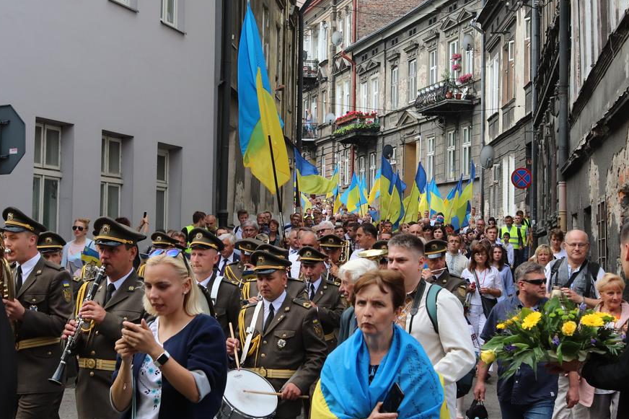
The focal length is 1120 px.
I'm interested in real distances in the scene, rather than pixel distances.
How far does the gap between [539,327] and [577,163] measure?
565 inches

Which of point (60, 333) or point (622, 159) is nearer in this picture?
point (60, 333)

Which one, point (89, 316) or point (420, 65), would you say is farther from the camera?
point (420, 65)

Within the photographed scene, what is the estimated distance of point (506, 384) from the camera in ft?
25.4

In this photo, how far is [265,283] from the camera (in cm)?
793

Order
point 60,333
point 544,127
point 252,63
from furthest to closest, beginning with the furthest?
point 544,127 > point 252,63 > point 60,333

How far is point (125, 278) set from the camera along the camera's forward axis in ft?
23.4

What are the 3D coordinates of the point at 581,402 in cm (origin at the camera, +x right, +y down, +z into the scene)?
(212, 153, 907)

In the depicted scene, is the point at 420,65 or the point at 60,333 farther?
the point at 420,65

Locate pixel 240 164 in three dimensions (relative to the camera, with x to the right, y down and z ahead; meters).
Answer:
(-1.62, -1.00, 24.54)

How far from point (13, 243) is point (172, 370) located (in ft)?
10.6

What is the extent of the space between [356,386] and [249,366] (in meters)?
3.27

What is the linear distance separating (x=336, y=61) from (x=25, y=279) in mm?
57147

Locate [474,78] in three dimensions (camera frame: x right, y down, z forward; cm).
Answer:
(640, -524, 4503)

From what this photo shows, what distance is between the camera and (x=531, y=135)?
32.3m

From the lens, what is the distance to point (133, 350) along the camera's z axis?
4687 mm

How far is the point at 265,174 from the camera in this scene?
1573cm

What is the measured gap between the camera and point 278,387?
7.71m

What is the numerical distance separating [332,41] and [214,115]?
44138mm

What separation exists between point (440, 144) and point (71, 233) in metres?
35.1

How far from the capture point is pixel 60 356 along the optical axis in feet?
24.0

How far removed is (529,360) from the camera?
5607mm

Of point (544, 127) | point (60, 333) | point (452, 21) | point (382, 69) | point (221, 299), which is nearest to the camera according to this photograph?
point (60, 333)
